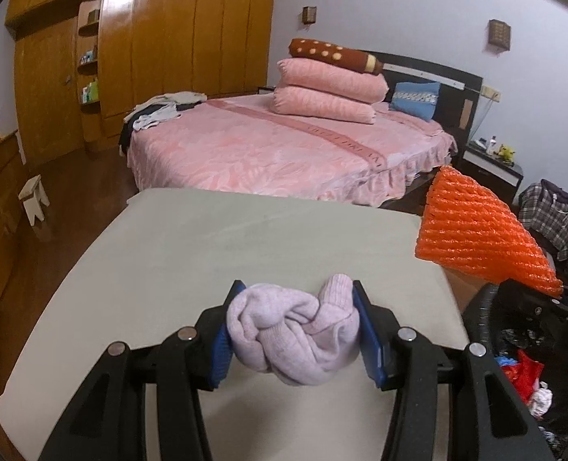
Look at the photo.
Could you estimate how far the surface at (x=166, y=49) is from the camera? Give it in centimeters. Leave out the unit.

208.3

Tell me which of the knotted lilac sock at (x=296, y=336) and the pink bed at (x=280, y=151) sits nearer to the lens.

knotted lilac sock

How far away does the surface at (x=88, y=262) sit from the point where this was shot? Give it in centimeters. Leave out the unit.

30.3

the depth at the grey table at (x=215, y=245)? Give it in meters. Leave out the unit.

0.359

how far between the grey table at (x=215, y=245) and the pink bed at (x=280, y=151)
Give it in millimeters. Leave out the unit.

549

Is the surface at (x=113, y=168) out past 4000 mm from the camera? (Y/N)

N

